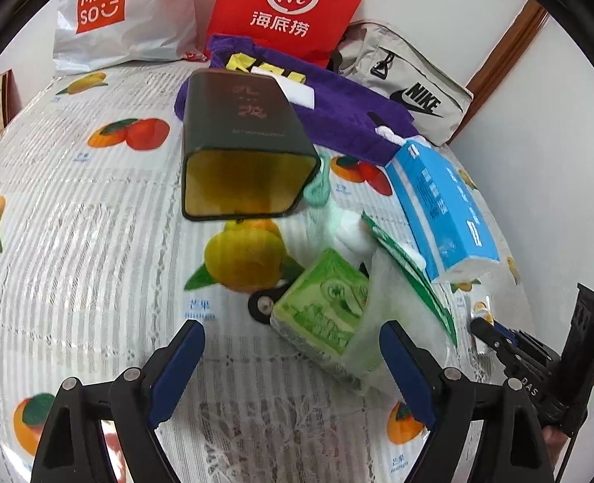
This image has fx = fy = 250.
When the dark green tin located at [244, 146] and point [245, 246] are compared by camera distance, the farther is point [245, 246].
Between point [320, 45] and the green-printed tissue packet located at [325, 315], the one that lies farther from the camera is point [320, 45].
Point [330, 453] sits 104 mm from the camera.
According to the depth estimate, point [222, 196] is 145 mm from the camera.
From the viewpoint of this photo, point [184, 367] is 80 mm away.
